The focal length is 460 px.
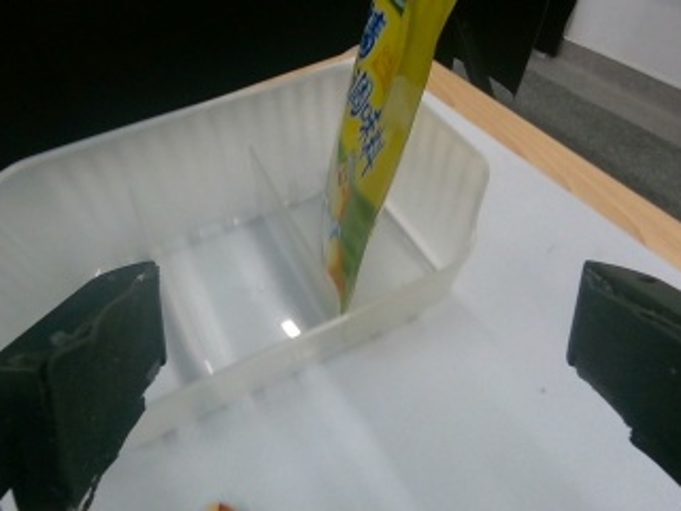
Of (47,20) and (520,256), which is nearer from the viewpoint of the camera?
(520,256)

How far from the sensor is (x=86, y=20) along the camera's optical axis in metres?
0.977

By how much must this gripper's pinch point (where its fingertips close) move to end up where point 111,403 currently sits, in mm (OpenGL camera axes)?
(-41, -15, 41)

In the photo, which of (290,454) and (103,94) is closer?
(290,454)

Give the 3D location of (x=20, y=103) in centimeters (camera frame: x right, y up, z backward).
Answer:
(-72.3, 34.3, -101.1)

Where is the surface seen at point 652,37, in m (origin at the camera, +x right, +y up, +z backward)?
(0.947, 0.663, -1.426)

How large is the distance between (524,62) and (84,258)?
1.254 metres

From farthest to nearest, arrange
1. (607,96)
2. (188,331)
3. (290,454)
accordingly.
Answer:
1. (607,96)
2. (188,331)
3. (290,454)

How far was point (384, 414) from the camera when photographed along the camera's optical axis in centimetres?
24.4

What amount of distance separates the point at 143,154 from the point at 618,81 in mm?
1742

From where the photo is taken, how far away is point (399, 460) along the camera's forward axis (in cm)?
22.9

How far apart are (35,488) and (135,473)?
0.636 ft

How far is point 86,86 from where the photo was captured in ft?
3.501

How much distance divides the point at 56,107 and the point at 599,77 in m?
1.675

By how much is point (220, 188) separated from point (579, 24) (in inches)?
68.86

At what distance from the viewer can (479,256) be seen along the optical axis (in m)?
0.310

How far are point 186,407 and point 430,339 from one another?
0.139m

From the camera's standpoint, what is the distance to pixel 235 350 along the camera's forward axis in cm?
27.2

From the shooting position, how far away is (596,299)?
0.270ft

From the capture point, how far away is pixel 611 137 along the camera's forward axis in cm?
141.8

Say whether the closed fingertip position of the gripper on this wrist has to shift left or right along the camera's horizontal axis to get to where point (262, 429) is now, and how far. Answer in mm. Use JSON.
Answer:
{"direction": "left", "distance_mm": 46}

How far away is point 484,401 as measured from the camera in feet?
0.811

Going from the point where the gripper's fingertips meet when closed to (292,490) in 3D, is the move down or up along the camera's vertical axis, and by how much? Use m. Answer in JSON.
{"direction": "down", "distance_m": 0.105}

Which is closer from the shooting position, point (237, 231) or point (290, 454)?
point (290, 454)

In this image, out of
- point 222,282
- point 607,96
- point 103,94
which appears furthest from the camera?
point 607,96

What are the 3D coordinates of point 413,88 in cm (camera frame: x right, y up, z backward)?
(2.1, 4.9, -13.6)

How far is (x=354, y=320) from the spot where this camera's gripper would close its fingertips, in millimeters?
123
